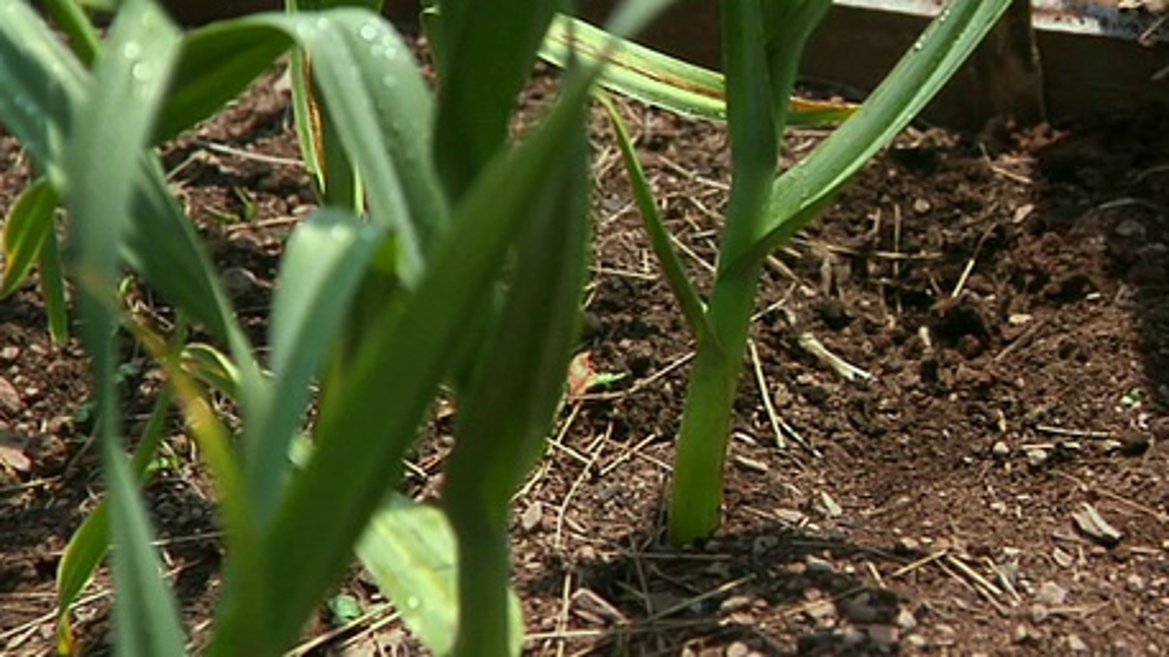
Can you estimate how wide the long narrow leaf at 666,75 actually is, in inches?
The long narrow leaf at 666,75: about 0.7in.
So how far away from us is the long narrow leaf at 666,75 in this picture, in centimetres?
The long narrow leaf at 666,75 sits about 114.3cm away.
